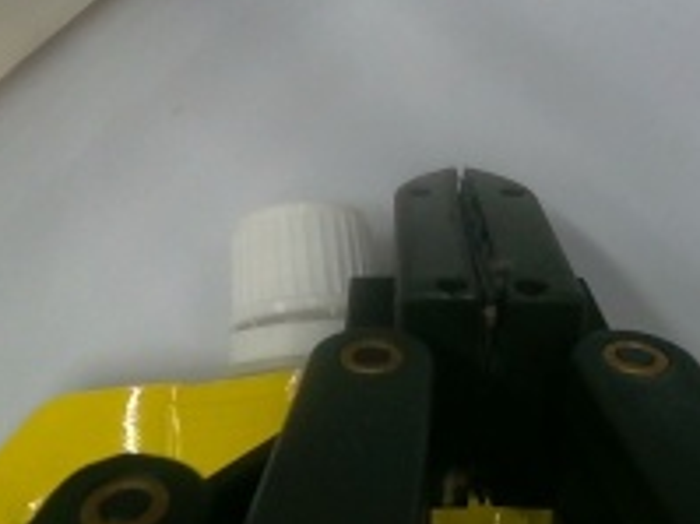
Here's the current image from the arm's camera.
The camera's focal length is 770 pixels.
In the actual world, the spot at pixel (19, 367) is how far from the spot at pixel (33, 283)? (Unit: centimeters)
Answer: ~1.3 centimeters
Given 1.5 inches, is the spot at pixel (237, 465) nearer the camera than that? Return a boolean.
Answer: False
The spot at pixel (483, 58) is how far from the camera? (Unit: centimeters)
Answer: ~12.6 centimeters
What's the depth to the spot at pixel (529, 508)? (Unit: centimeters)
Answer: ~7.7 centimeters
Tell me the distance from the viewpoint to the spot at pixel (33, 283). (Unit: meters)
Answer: ~0.121 meters
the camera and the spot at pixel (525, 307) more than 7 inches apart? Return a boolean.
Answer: False
